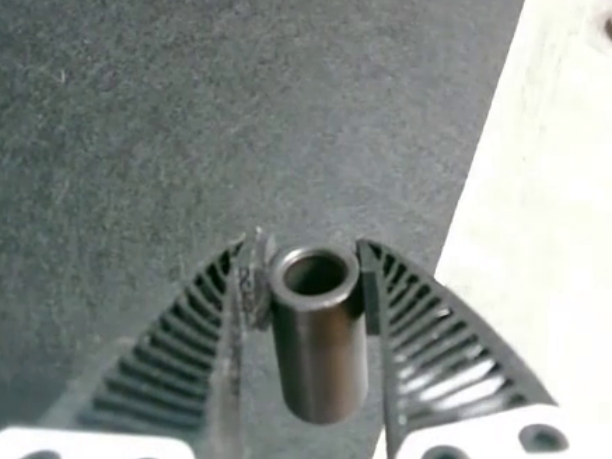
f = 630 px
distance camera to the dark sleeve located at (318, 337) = 0.120 metres
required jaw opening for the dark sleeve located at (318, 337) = 0.018 metres
